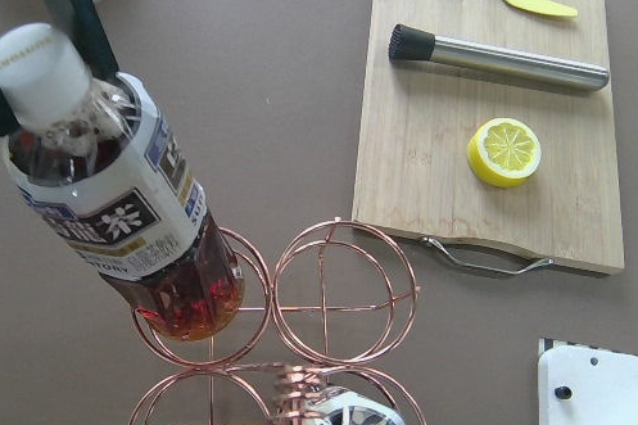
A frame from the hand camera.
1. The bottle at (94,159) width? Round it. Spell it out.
Three inches.
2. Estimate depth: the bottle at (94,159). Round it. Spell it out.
Ten inches.
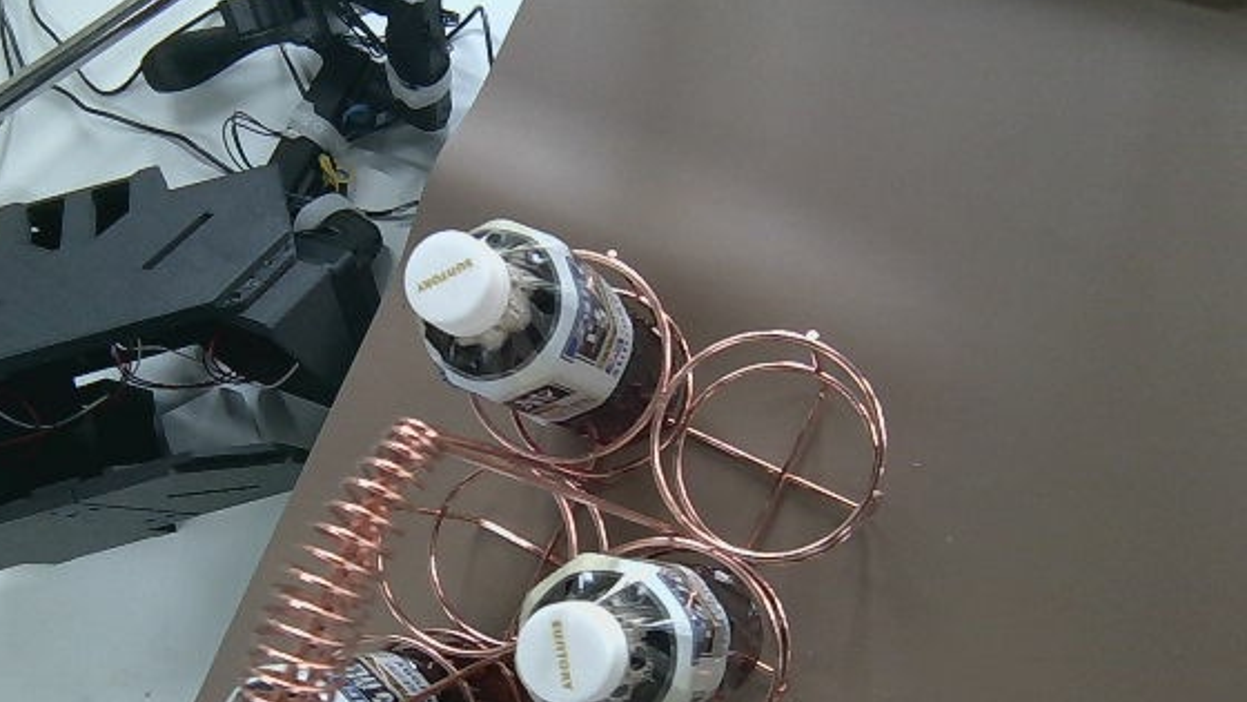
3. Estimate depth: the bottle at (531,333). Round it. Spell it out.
Fourteen inches.
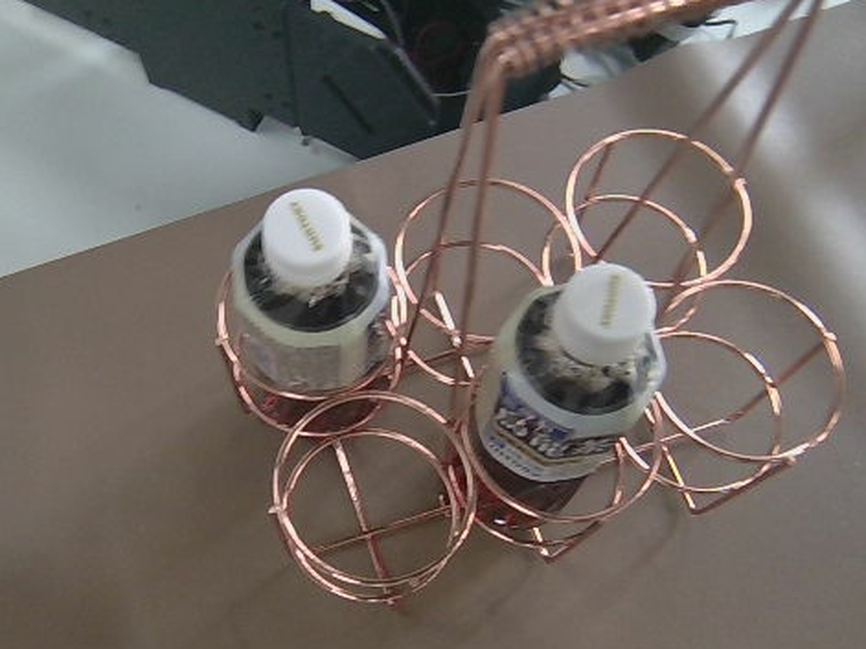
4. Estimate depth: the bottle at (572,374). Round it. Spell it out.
Twelve inches.
